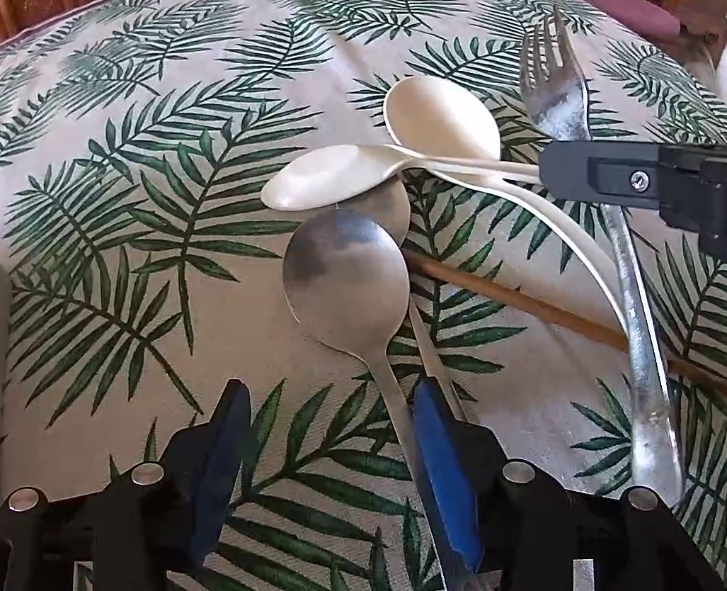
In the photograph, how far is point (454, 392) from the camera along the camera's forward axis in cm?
13.5

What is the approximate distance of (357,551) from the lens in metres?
0.108

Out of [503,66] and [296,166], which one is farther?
[503,66]

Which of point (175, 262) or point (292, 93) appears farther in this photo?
point (292, 93)

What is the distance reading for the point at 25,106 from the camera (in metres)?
0.243

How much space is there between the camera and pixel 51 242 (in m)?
0.166

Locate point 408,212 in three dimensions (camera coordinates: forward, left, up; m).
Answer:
(0.171, -0.018, 0.033)

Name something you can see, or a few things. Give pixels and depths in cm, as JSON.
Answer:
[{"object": "metal spoon", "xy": [345, 288], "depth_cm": 14.5}, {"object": "fork", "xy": [554, 83], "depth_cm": 11.8}]

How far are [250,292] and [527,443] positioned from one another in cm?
10.9

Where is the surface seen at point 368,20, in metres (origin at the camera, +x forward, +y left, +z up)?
(0.294, -0.007, 0.216)

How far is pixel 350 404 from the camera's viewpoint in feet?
0.435

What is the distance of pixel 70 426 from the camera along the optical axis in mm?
122

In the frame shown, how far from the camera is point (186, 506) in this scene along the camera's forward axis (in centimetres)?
6.8

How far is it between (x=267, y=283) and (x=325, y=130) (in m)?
0.095

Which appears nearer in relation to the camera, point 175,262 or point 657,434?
point 657,434

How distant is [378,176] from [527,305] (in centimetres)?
7.3

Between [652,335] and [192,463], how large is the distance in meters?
0.130

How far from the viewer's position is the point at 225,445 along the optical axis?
93 mm
